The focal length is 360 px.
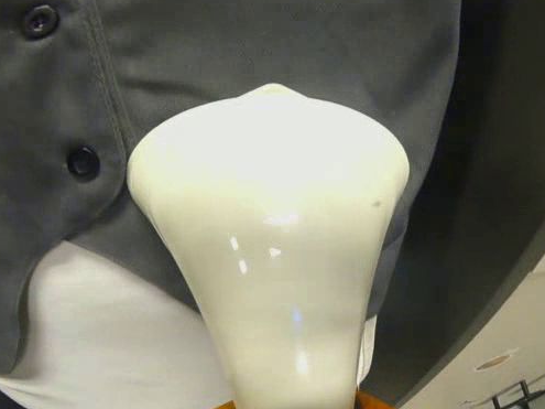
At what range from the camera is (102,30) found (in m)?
0.107

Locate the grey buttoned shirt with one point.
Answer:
(200,9)

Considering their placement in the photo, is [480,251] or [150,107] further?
[480,251]

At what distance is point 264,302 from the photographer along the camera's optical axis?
112 millimetres

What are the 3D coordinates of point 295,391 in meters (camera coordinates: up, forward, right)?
(-0.069, 0.102, 0.007)

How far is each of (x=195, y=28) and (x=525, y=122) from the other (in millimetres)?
132

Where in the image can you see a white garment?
[104, 352]

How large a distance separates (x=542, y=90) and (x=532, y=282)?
11.6 centimetres

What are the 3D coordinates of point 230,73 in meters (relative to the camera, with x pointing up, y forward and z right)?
(0.057, 0.126, -0.016)

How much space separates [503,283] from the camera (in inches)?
6.04

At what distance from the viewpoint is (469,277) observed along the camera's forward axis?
177mm

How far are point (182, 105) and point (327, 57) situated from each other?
0.190ft

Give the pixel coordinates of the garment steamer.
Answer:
(269, 230)

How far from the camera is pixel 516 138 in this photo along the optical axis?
0.404 ft

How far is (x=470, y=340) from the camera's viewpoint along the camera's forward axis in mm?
206

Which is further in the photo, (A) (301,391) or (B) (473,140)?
(B) (473,140)

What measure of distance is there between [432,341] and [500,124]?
0.188 m

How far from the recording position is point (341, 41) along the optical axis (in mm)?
124

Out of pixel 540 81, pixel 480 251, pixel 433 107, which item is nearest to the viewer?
pixel 540 81

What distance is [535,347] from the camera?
26.5 cm
